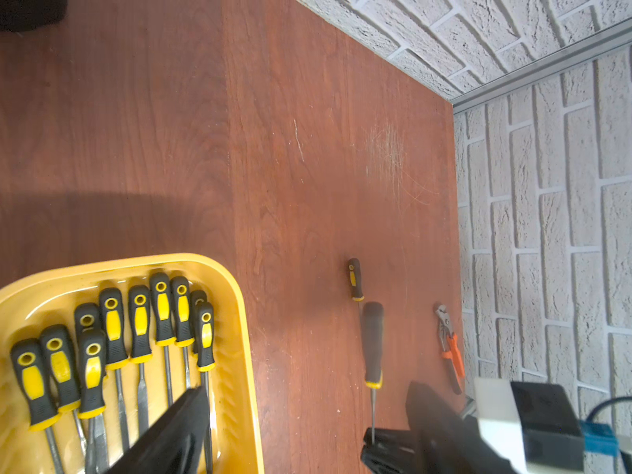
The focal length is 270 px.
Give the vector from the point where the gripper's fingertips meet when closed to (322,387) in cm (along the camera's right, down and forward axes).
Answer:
(1.0, 14.5, 27.4)

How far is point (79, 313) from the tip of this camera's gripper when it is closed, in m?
0.208

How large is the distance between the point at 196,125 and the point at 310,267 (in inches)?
8.26

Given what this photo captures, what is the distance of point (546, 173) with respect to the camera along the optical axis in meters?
0.595

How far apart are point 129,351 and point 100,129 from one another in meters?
0.184

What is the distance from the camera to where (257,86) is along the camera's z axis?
33.0 centimetres

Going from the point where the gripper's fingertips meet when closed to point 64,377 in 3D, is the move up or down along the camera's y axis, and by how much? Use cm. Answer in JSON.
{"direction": "down", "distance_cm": 4.6}

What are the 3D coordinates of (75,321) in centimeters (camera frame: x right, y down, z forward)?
(-18.5, 6.1, 19.7)

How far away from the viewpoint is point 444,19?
464 mm

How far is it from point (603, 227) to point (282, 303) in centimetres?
64.2

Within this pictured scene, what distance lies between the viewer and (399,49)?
0.522 m

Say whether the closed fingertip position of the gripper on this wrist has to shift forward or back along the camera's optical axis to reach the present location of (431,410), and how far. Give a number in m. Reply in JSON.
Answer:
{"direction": "back", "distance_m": 0.017}

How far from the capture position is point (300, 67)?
377 mm

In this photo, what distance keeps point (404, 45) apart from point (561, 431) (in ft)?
1.890

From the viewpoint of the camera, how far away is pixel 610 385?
1.722 feet

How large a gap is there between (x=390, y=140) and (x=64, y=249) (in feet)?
1.609

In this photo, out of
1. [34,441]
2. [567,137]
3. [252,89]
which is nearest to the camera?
[34,441]

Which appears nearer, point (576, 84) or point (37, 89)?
point (37, 89)

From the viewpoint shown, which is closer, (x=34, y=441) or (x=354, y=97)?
(x=34, y=441)

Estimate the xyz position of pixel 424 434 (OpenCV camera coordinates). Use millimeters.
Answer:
(33, 57, 81)

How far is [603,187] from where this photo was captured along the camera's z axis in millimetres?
531

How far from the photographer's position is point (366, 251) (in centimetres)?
44.4

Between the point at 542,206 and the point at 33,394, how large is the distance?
83.6 centimetres

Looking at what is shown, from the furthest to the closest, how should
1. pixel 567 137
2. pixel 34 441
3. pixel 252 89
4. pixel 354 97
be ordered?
pixel 567 137, pixel 354 97, pixel 252 89, pixel 34 441

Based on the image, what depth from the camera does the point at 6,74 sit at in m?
0.195

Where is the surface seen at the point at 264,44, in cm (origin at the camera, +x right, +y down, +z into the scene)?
(-6.6, -22.9, 34.1)

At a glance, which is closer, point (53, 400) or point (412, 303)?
point (53, 400)
